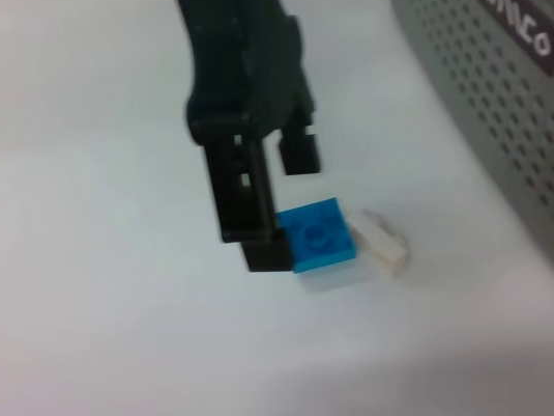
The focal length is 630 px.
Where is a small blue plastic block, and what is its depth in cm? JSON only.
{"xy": [316, 226], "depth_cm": 30.8}
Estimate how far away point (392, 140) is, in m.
0.346
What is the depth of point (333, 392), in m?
0.269
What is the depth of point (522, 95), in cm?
25.1
